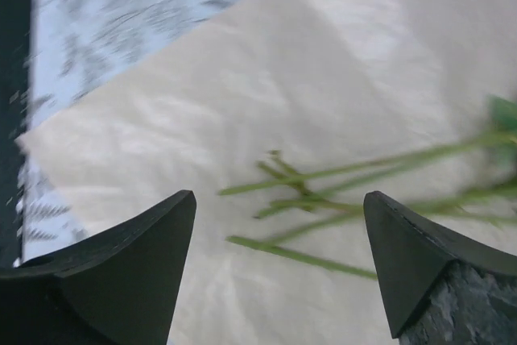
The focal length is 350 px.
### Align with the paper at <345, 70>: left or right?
It's right for the paper at <345, 70>.

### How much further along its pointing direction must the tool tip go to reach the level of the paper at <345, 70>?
Roughly 187 millimeters.

